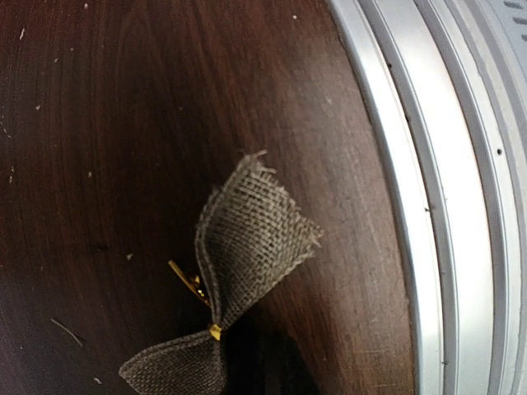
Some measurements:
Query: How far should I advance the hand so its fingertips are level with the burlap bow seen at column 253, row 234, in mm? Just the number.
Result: 15
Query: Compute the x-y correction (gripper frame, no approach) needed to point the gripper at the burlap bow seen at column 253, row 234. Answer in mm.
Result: 7 to the left; 41 up
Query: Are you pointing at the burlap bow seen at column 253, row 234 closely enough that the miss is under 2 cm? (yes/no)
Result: no
